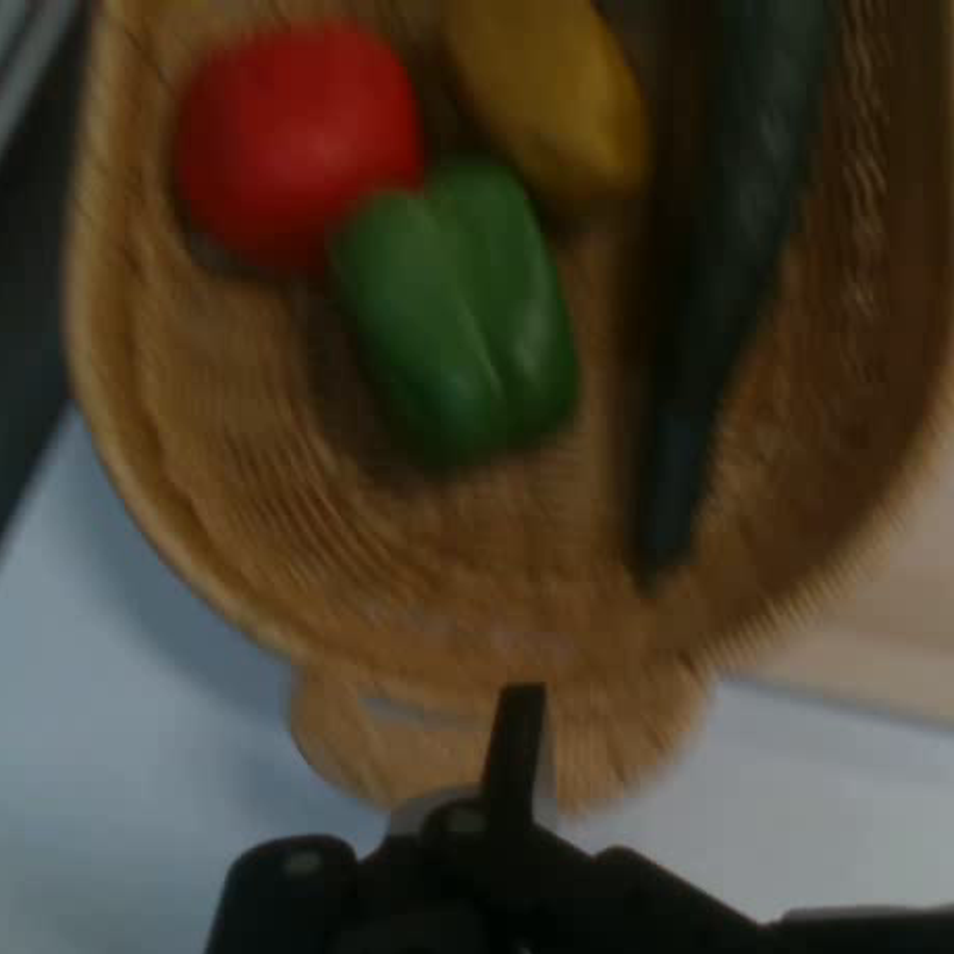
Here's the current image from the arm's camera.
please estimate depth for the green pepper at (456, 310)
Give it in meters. 0.37 m
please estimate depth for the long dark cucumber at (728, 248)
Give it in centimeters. 37 cm
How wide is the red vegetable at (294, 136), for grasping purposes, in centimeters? 8 cm
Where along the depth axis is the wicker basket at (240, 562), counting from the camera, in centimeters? 38 cm
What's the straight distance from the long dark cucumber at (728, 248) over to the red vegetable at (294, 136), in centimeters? 13 cm
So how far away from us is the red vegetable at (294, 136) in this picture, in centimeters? 37 cm
